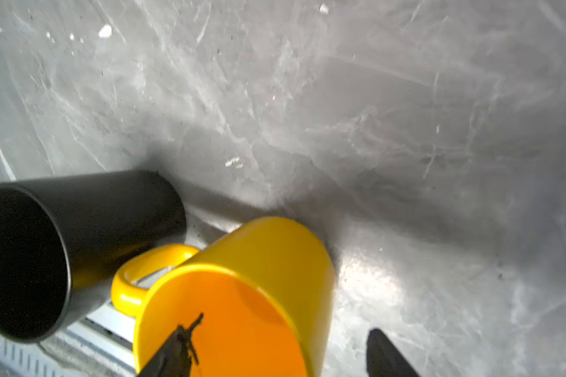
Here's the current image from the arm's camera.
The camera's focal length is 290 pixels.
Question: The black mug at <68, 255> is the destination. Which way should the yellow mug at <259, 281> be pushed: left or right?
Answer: Left.

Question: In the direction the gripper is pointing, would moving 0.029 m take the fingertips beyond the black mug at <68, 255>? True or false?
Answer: False.

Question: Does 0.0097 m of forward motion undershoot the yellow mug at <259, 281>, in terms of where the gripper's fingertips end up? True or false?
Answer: True.

